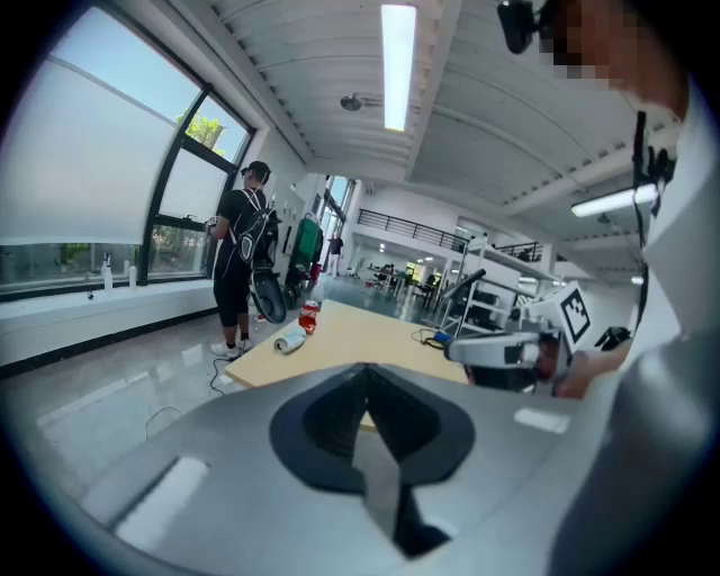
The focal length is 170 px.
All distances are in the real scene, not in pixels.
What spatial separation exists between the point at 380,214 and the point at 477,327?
3.618 meters

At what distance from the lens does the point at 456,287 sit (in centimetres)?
84.7

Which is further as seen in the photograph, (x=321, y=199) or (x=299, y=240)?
(x=321, y=199)

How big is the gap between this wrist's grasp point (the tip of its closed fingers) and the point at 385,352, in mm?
621

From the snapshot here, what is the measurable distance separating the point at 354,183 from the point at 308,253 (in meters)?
2.592

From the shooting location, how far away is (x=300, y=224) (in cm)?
296.4

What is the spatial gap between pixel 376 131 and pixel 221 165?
75.59 inches

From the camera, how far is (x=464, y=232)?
4.307 m

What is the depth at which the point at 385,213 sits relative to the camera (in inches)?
175.91

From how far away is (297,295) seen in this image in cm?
273.6

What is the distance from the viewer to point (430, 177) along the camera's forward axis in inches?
91.96

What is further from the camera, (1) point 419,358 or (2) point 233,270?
(2) point 233,270

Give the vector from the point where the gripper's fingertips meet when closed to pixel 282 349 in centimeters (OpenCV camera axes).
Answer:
(-25.2, 15.2, 36.6)

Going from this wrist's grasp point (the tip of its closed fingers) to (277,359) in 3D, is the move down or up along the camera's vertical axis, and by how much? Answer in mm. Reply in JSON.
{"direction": "down", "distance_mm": 171}

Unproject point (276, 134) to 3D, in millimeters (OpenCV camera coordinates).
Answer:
(-1146, -1992, 1687)

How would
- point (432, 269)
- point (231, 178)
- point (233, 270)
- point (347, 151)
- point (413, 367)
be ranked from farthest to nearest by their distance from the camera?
point (432, 269) → point (347, 151) → point (231, 178) → point (233, 270) → point (413, 367)

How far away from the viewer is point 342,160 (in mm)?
2560

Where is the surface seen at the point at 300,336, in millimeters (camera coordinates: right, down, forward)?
(-213, 189, 559)

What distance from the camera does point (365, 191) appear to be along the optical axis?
4470 millimetres

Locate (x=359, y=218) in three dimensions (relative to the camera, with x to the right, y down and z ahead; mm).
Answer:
(-70, -1815, 4603)

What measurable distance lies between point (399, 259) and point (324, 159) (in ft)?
10.116

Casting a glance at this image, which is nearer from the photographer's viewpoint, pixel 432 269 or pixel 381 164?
pixel 381 164

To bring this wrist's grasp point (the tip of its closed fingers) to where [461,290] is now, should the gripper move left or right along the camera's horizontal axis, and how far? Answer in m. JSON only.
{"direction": "right", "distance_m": 0.531}

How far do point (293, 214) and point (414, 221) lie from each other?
329.8cm

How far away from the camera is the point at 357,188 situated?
4.317 m

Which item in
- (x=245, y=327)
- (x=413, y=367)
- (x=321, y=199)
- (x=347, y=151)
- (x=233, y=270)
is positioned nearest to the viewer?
(x=413, y=367)

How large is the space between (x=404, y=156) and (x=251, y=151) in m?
2.097
